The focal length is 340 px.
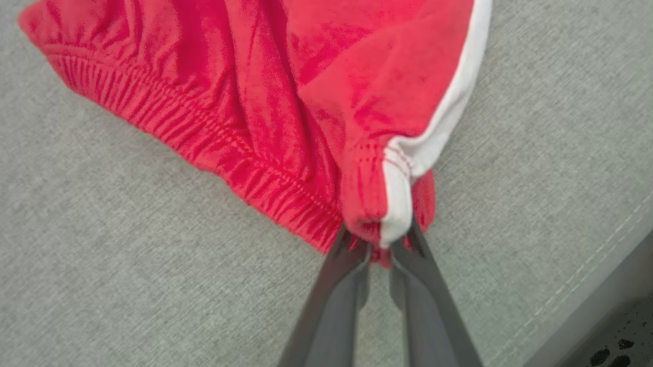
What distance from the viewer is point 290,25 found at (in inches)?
5.07

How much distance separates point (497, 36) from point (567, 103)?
4.2 cm

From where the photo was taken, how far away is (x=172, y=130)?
0.14 meters

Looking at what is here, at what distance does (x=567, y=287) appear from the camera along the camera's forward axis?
0.12 meters

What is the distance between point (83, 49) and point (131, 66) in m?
0.02

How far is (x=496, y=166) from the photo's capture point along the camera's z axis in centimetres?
13.1

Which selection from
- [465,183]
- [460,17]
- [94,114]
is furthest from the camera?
[94,114]

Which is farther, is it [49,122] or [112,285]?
[49,122]

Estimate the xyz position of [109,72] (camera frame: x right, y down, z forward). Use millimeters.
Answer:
(-88, -46, 147)

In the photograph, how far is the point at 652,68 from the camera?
0.13m

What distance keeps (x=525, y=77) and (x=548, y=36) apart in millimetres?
23

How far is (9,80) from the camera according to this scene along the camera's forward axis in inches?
6.88

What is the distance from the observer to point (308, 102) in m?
0.12

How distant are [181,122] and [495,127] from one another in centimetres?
13.0

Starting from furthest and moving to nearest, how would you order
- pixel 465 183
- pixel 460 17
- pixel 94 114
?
pixel 94 114, pixel 465 183, pixel 460 17

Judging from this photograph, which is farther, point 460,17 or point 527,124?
point 527,124

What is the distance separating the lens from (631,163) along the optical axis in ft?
0.42

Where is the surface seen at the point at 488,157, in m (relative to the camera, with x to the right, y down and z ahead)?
(0.067, -0.011, 0.132)

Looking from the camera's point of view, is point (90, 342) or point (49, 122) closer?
point (90, 342)

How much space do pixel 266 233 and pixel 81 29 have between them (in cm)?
11.3

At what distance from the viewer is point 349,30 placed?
0.12 m

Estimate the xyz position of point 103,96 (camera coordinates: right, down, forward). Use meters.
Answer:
(-0.092, -0.036, 0.149)

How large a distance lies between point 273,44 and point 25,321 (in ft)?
0.50
